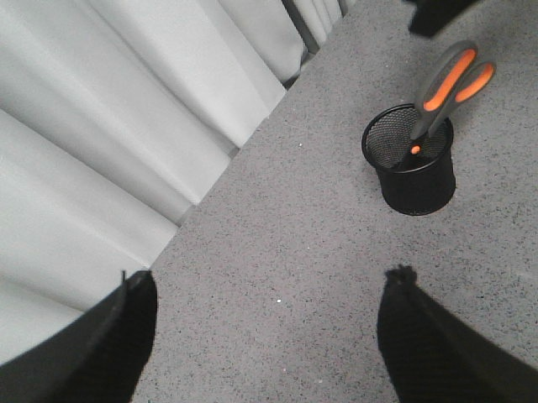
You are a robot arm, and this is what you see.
- how far left right up down to get on the scissors
A) left: 17cm / up: 3cm B) left: 17cm / down: 3cm C) right: 17cm / down: 3cm D) right: 17cm / up: 3cm
- D)
- How far does the TCP still need to travel forward to reach the level of the scissors?
A) 27cm B) 41cm C) 18cm D) 62cm
- A)
